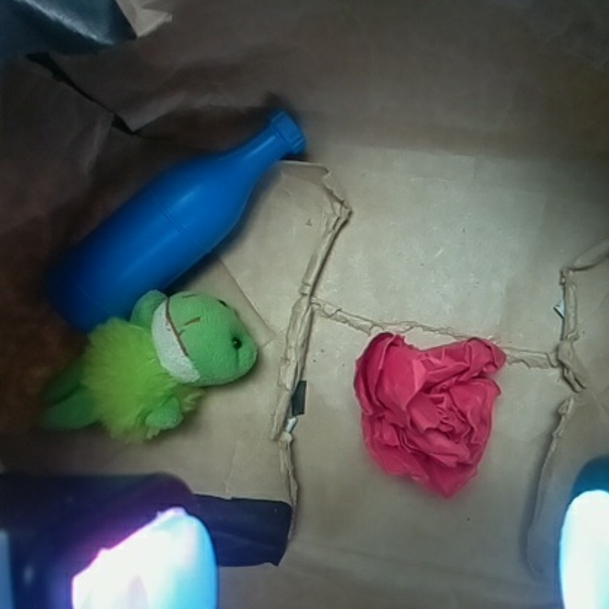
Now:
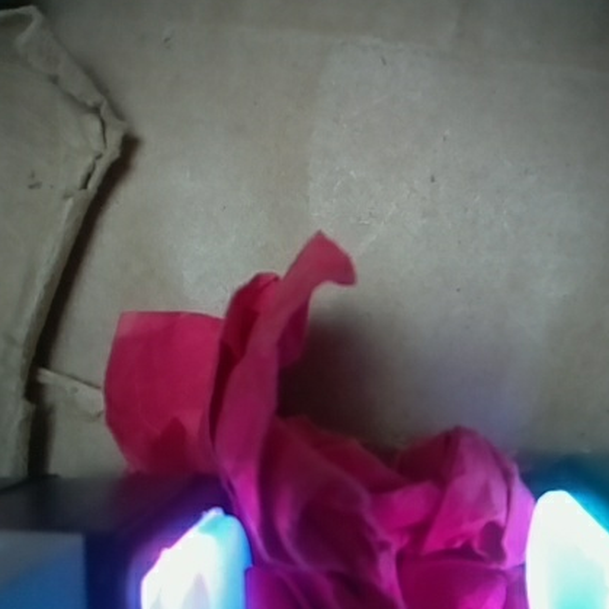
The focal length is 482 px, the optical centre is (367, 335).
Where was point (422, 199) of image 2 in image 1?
[459, 238]
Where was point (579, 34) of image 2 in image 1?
[520, 178]
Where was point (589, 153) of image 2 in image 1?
[522, 222]
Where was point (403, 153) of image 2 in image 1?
[452, 221]
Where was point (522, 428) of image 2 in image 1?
[495, 324]
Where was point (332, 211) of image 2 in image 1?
[425, 242]
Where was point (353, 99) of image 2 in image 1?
[434, 201]
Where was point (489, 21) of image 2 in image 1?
[486, 173]
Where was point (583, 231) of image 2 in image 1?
[519, 251]
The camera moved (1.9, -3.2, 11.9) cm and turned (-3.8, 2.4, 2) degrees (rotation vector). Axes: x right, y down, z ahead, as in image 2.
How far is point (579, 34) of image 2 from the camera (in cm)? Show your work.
Same point in image 1: (520, 178)
Lens distortion: too large to triangulate
Depth by eye: about 6.8 cm
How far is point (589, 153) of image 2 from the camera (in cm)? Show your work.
Same point in image 1: (522, 222)
Lens distortion: small
With the camera's turn undone = (522, 222) rotated by (3.8, -2.4, -2) degrees = (498, 184)
Disparity in x = 498 - 589 = -91 px
Pixels from centre = 498 - 367 = 131 px
Depth = (focal length * move right - pixels from centre * move ahead) / disparity = (482 * 1.9 - 131 * 11.9) / (-91) = (915.8 - 1558.9) / (-91) = -643.1 / (-91) = 7.1 cm
